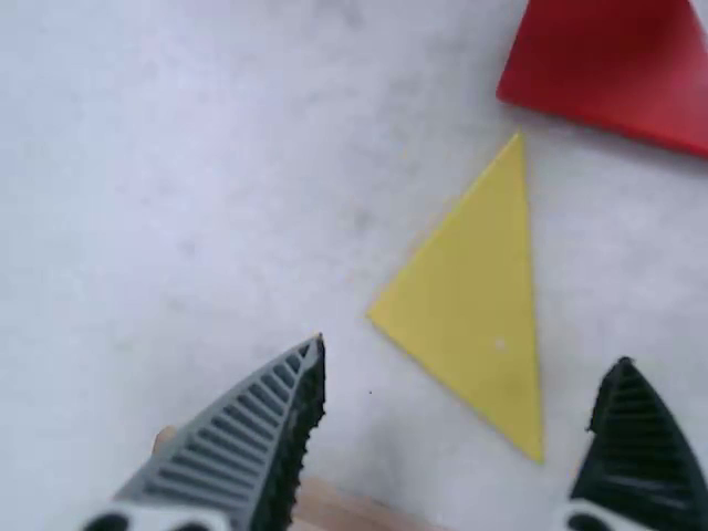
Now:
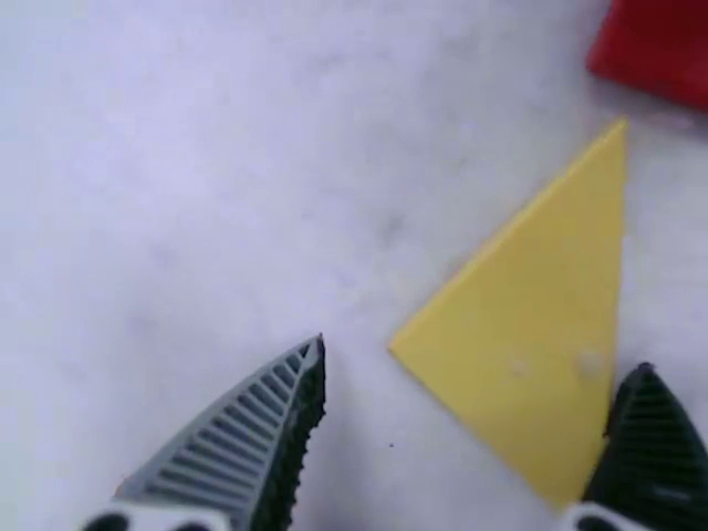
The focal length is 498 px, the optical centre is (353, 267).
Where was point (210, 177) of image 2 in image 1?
[226, 189]
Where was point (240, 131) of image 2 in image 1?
[248, 154]
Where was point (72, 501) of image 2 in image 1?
[121, 455]
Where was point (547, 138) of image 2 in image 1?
[472, 150]
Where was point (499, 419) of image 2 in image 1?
[451, 367]
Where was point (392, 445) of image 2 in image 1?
[370, 392]
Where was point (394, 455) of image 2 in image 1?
[374, 401]
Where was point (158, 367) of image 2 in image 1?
[189, 340]
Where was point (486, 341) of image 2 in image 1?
[437, 305]
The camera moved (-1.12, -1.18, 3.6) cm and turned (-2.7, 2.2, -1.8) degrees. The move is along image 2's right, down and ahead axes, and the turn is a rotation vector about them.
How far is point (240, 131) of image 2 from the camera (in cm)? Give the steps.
In image 1: (248, 154)
Lens distortion: small
With the camera's turn undone = (248, 154) rotated by (2.7, -2.2, 1.8) degrees = (231, 124)
Shift in x = 231 - 240 = -9 px, too small to triangulate
Depth ~ 11.8 cm
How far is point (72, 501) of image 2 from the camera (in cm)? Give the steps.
In image 1: (121, 455)
Lens distortion: small
With the camera's turn undone = (121, 455) rotated by (2.7, -2.2, 1.8) degrees = (96, 424)
Shift in y = 424 - 501 = -77 px
Pixels from centre = 424 - 267 = 157 px
Depth = (focal length * move down - pixels from centre * move ahead) / shift = (498 * (-1.18) - 157 * 3.6) / (-77) = (-587.64 - 565.2) / (-77) = -1152.84 / (-77) = 15.0 cm
